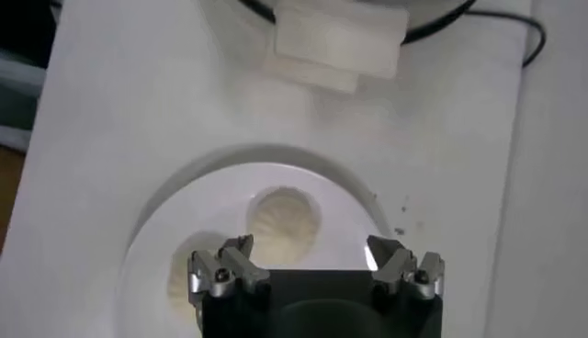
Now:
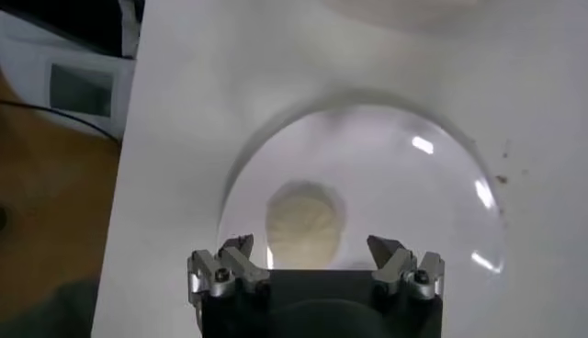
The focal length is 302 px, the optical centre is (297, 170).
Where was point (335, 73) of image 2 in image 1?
[249, 126]
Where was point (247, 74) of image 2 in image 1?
[160, 123]
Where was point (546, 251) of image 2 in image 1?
hidden
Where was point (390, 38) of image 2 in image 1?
[304, 96]
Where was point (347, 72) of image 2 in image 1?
[261, 125]
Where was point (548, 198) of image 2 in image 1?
[440, 249]
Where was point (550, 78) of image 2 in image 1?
[444, 141]
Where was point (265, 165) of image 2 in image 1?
[171, 216]
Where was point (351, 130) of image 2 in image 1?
[259, 184]
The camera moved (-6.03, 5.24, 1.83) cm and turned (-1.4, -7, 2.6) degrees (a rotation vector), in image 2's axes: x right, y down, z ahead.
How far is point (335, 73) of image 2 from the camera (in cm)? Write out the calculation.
In image 1: (249, 126)
Lens distortion: small
Corrected for the turn = (249, 126) rotated by (1.4, 7, -2.6) degrees = (284, 120)
Disparity in x = 284 - 335 = -51 px
Pixels from centre = 284 - 297 = -13 px
Depth = (focal length * move right - pixels from centre * move ahead) / disparity = (302 * (-6.03) - (-13) * 1.83) / (-51) = (-1821.06 - (-23.79)) / (-51) = -1797.27 / (-51) = 35.2 cm
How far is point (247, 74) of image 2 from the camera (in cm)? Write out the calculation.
In image 1: (160, 123)
Lens distortion: small
Corrected for the turn = (160, 123) rotated by (1.4, 7, -2.6) degrees = (200, 123)
Disparity in y = 123 - 74 = 49 px
Pixels from centre = 123 - 170 = -47 px
Depth = (focal length * move down - pixels from centre * move ahead) / disparity = (302 * 5.24 - (-47) * 1.83) / 49 = (1582.48 - (-86.01)) / 49 = 1668.49 / 49 = 34.1 cm
